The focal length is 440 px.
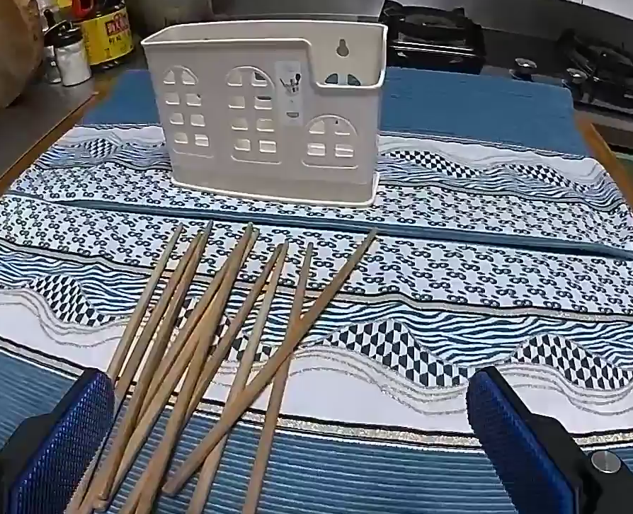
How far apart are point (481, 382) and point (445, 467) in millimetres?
135

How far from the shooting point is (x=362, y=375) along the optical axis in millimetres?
259

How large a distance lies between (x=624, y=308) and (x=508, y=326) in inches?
4.54

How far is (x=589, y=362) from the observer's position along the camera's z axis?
25.1 centimetres

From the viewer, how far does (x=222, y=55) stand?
0.966ft

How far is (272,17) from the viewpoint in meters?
0.983

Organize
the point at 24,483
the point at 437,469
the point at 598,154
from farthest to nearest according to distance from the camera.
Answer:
the point at 598,154
the point at 437,469
the point at 24,483

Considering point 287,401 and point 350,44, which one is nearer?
point 287,401

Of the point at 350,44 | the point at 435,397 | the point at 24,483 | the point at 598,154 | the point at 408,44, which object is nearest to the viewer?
the point at 24,483

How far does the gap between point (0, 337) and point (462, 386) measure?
337mm

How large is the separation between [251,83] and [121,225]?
0.555 ft

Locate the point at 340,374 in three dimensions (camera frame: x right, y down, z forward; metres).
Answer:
(0.015, 0.071, 0.260)

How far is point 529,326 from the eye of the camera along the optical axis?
27.6 centimetres

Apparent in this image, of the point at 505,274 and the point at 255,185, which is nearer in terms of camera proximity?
the point at 505,274

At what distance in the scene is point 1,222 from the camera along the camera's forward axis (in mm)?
370

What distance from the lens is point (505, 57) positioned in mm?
764

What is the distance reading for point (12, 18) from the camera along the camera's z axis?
1.743 feet

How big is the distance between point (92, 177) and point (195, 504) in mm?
339

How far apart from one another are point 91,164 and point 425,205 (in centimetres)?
35.8

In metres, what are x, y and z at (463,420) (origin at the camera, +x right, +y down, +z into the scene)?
(0.087, 0.095, 0.234)

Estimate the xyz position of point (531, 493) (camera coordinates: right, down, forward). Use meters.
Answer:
(0.047, 0.051, 0.076)

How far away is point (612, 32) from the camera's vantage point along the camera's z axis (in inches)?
33.44

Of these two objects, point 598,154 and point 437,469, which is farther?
point 598,154
